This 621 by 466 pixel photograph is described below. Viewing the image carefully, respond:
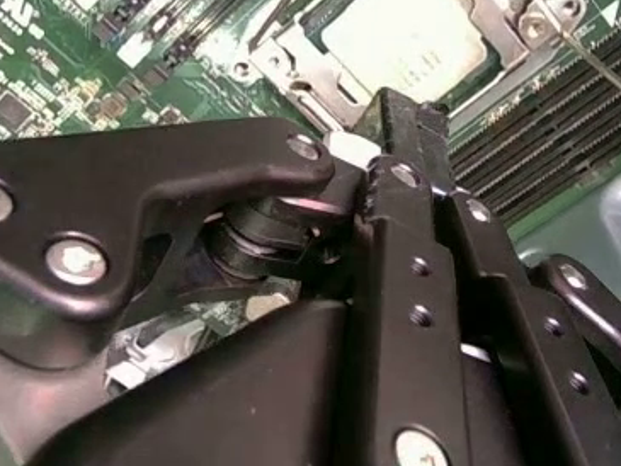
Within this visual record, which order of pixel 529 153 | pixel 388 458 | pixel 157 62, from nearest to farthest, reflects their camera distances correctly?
pixel 388 458 < pixel 157 62 < pixel 529 153

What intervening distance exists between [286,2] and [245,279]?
12.7 cm

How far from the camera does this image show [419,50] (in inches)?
8.21

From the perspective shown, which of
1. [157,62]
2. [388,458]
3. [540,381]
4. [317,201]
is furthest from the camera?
[157,62]

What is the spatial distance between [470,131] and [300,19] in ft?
0.235

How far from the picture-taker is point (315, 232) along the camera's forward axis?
0.387 feet

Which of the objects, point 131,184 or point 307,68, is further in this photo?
point 307,68

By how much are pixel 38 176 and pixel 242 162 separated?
0.101ft

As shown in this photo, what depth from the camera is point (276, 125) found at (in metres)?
0.114

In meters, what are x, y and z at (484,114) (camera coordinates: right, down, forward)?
(0.060, -0.041, 0.228)

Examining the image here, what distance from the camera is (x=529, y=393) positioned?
85 millimetres

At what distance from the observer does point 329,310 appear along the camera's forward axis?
0.089m

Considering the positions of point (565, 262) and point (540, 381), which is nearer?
point (540, 381)

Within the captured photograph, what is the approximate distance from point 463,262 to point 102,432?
6.7cm

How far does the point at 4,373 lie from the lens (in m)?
0.070

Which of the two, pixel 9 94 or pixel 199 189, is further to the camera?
pixel 9 94

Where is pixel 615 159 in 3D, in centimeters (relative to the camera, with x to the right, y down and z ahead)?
(10.9, -2.6, 23.2)

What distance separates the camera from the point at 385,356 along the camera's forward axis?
75 mm

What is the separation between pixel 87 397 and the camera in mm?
72

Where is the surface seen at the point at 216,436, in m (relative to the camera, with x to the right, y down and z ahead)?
(-0.009, 0.019, 0.067)

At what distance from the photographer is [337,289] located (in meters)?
0.104

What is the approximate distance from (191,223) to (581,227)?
0.179m
